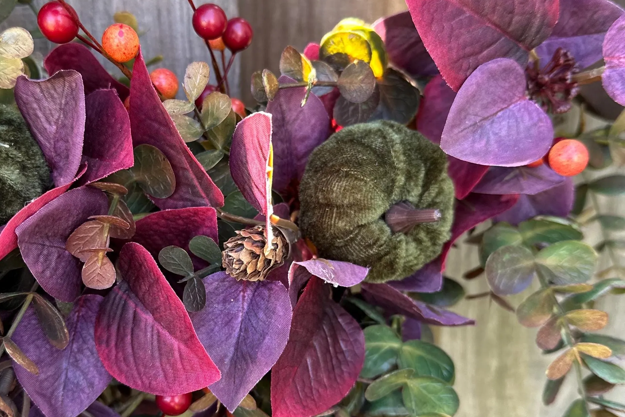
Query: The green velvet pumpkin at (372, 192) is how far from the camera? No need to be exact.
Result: 42 centimetres, roughly.
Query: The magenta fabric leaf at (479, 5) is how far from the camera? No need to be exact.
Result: 42 centimetres, roughly.
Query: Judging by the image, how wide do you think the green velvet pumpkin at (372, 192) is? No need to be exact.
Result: Roughly 8 centimetres.
